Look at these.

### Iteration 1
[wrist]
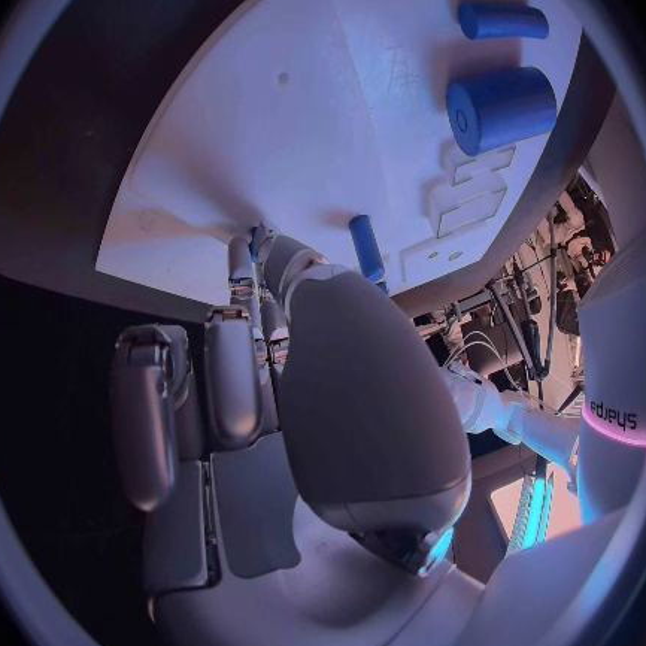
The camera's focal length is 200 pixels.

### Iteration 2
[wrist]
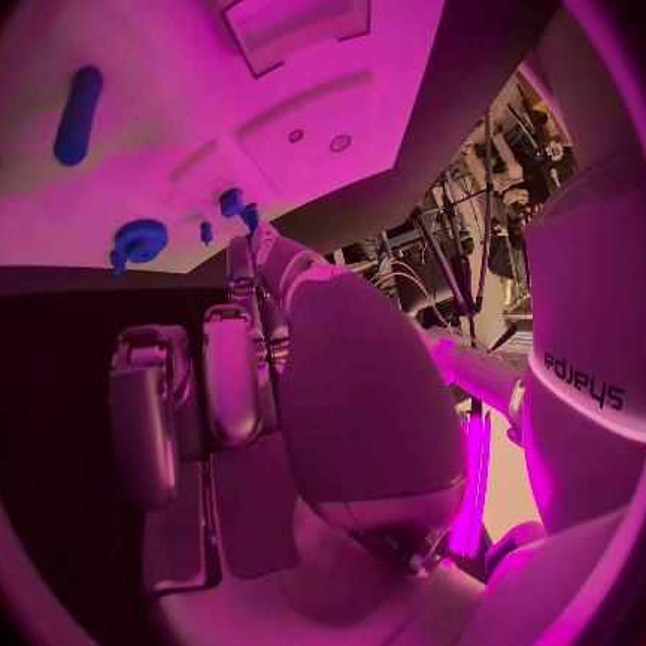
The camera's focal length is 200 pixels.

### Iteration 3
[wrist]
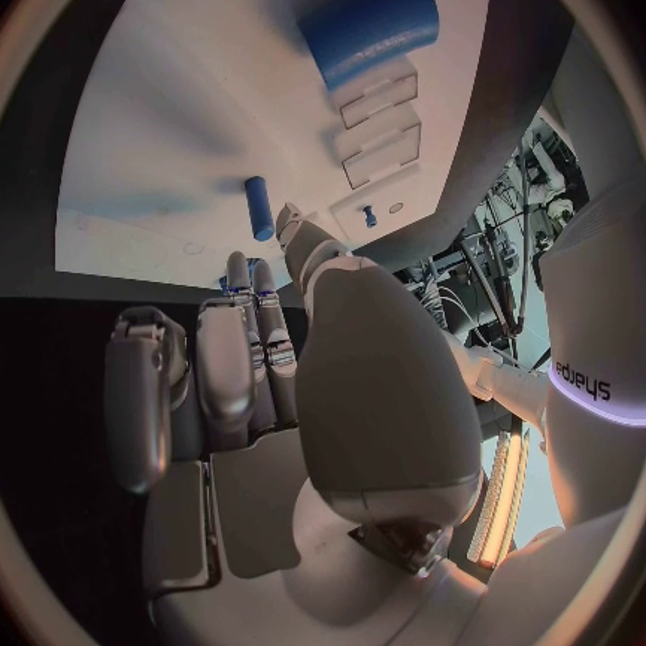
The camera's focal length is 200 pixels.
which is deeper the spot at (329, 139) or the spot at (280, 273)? spot at (280, 273)
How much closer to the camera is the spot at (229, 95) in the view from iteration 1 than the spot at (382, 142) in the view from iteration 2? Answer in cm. 13.6
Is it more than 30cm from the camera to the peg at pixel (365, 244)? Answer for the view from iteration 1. no
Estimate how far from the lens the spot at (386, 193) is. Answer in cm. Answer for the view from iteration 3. 21.2
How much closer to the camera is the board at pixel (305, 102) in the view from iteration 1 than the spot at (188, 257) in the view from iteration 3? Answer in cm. 13.3
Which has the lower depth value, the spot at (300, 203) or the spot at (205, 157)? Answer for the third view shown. spot at (205, 157)
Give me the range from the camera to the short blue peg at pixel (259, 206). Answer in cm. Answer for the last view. 12.6
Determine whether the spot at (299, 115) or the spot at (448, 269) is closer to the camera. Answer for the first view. spot at (299, 115)
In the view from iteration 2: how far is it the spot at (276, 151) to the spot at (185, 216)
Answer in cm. 12.1
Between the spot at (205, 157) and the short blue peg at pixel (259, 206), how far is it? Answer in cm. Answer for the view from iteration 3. 4.8
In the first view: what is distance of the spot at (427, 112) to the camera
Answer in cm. 7.8
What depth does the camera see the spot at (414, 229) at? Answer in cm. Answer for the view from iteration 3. 37.3
